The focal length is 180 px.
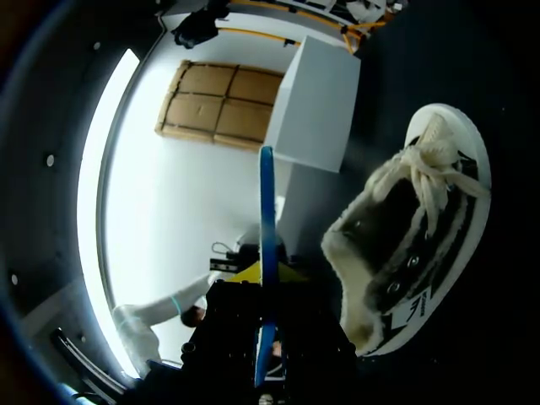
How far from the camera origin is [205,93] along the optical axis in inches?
51.33

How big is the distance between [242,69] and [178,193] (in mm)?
1289

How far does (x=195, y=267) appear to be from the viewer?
157.5 cm

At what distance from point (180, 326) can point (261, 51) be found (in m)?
3.10

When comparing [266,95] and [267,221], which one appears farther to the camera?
[266,95]

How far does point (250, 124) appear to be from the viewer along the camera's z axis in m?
1.37

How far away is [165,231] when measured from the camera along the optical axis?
1.50m

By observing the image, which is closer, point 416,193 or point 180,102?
point 416,193

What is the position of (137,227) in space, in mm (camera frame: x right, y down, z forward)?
(-1356, 279, 1447)

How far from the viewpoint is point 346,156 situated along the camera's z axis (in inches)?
12.91

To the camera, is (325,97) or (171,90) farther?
(171,90)

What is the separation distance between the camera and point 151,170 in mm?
1423

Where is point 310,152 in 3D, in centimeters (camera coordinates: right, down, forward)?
(7.7, -9.2, 33.0)

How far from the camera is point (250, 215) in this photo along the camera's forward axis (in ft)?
5.21

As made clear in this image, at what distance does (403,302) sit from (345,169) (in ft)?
0.93

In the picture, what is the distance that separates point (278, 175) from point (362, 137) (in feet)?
4.26

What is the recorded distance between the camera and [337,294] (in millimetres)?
250
